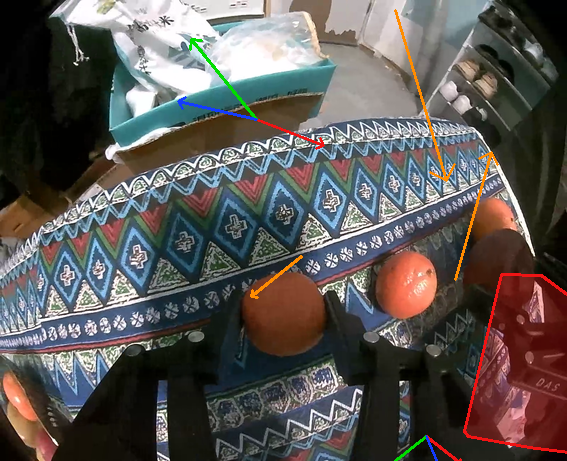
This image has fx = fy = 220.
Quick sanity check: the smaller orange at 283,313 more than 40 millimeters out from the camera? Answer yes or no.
Yes.
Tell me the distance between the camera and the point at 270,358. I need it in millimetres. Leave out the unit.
127
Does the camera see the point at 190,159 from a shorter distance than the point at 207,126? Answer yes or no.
Yes.
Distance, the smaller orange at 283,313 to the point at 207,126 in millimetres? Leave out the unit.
274
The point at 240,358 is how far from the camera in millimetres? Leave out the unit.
123
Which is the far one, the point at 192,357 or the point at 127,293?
point at 127,293
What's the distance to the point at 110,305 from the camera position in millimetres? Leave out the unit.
111
